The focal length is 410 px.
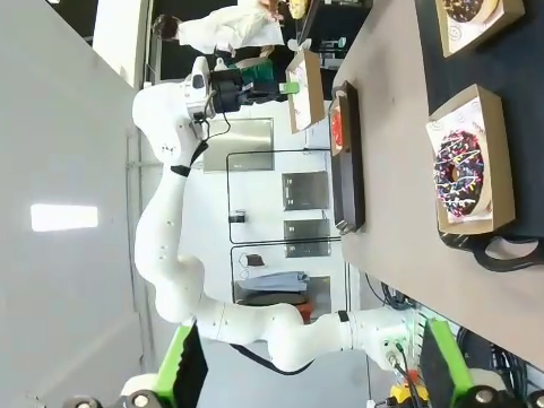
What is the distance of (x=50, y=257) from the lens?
248.7 cm

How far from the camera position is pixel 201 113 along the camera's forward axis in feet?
2.706

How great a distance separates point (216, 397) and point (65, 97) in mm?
3454

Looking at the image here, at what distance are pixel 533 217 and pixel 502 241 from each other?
0.186ft

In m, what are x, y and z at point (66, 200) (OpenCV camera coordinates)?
(-1.525, -0.034, 2.782)

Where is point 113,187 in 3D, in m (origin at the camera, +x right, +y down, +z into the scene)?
(-1.500, -0.166, 3.694)

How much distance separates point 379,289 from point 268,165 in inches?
134.47

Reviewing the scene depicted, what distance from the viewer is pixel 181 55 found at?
463.3 centimetres

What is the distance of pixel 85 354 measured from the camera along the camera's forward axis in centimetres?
275.1

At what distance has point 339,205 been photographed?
1235mm

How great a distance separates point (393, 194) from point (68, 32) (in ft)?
10.023

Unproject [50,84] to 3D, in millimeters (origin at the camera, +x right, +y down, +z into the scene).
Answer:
(-1596, -857, 2567)

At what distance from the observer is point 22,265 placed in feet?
7.010

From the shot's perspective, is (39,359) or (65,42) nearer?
(39,359)

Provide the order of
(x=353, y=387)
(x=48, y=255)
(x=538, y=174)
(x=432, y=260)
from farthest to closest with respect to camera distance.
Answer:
(x=353, y=387)
(x=48, y=255)
(x=432, y=260)
(x=538, y=174)

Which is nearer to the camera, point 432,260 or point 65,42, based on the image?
point 432,260

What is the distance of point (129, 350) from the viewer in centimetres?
362.9

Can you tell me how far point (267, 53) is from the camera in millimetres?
2986

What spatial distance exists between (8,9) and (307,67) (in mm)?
2283

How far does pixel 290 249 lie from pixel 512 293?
13.429 ft

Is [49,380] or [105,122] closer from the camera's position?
[49,380]

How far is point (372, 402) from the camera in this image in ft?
4.127

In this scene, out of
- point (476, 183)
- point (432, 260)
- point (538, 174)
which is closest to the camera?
point (538, 174)
